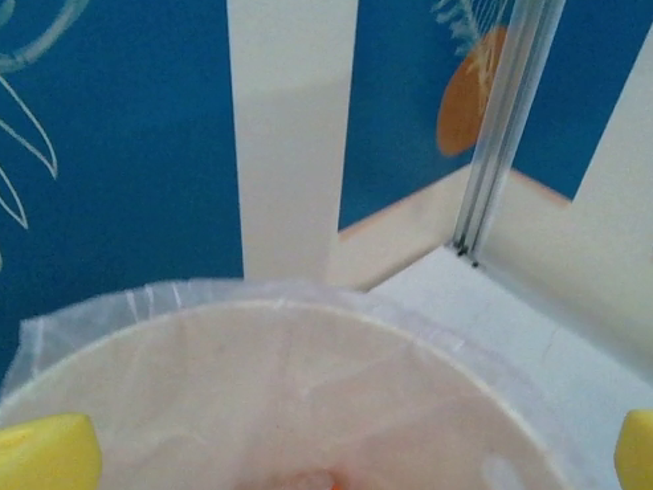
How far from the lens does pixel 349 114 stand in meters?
0.493

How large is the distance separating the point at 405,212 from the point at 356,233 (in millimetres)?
87

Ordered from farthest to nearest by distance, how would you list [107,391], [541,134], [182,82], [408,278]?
[408,278]
[541,134]
[182,82]
[107,391]

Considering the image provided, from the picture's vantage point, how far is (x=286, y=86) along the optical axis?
426mm

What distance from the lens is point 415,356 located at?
26.0 centimetres

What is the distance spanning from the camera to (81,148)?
1.119 ft

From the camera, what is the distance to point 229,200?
1.486ft

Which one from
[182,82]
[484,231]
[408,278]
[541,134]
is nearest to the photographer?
[182,82]

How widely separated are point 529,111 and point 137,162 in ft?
1.646

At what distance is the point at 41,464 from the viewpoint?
8.0 centimetres

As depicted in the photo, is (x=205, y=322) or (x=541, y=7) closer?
(x=205, y=322)

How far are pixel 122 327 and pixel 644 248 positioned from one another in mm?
603

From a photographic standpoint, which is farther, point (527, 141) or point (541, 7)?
point (527, 141)

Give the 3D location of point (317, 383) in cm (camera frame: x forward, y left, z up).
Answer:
(30.0, 0.5, -7.9)

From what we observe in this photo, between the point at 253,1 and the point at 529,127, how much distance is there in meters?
0.440

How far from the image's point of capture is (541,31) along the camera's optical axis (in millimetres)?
595

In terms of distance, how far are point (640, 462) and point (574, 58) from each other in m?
0.615

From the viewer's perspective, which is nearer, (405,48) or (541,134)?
(405,48)

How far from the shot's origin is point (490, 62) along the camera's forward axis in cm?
61.2

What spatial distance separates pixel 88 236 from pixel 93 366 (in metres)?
0.159

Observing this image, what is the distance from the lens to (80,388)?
24.5cm

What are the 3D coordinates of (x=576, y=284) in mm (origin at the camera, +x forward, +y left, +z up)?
(702, -346, -54)

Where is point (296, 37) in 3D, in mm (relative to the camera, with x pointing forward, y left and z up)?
(405, 23, 161)
